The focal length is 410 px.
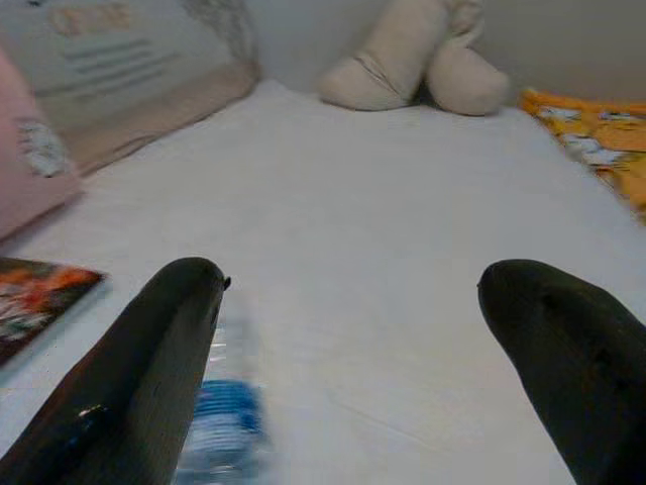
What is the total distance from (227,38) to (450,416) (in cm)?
111.7

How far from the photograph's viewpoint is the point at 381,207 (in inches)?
22.71

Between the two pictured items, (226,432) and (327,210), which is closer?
(226,432)

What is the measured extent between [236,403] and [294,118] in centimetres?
79.9

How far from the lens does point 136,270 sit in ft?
1.392

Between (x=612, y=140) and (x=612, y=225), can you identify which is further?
(x=612, y=140)

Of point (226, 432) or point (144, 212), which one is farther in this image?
point (144, 212)

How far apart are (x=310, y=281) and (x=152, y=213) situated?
0.251 metres

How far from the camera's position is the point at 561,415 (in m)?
0.075

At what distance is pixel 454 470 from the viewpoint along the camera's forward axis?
0.257 meters

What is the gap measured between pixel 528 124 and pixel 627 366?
41.40 inches

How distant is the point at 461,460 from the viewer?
263mm

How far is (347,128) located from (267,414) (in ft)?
2.344

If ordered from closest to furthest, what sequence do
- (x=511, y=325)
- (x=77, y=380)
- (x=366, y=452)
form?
1. (x=77, y=380)
2. (x=511, y=325)
3. (x=366, y=452)

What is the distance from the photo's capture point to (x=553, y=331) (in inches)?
2.94

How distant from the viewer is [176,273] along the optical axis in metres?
0.090

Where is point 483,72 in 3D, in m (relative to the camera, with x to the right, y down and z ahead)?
(0.389, -0.404, 0.981)

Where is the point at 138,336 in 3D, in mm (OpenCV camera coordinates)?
(-30, 16, 66)

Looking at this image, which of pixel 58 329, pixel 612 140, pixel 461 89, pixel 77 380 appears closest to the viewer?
pixel 77 380

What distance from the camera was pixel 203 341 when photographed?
0.091 m

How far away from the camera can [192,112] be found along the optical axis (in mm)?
919

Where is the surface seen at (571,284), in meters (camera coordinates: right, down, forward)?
(0.048, 0.008, 0.078)

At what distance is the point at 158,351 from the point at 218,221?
0.469 metres
